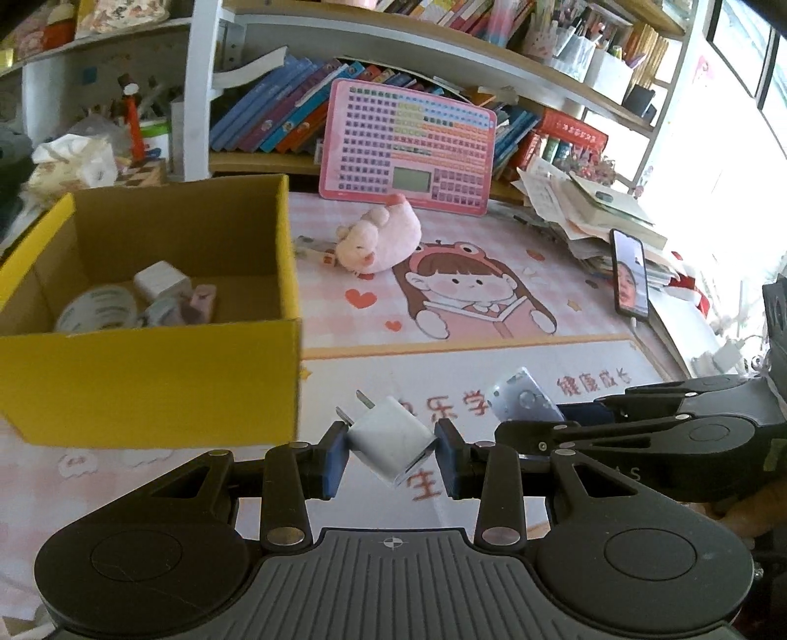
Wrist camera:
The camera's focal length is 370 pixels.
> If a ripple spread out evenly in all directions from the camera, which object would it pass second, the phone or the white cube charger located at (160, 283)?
The phone.
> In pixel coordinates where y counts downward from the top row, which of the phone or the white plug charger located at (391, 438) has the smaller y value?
The phone.
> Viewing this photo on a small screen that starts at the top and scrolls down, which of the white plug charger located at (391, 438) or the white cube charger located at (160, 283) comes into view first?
The white cube charger.
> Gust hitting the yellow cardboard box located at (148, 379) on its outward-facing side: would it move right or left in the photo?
Right.
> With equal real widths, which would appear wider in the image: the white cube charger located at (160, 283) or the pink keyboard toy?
The white cube charger.
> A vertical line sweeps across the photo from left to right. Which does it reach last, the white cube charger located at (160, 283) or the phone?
The phone.
